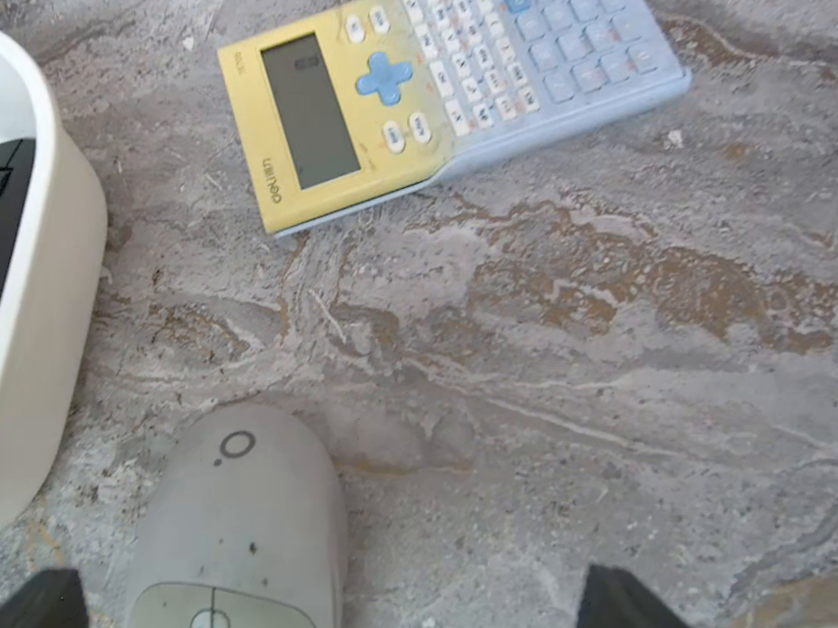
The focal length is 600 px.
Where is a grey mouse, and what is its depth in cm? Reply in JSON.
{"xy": [241, 531], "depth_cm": 17.2}
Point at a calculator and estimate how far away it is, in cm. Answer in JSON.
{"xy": [511, 48], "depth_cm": 23.0}
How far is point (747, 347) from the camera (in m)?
0.207
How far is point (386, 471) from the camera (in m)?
0.208
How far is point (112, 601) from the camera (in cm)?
20.5
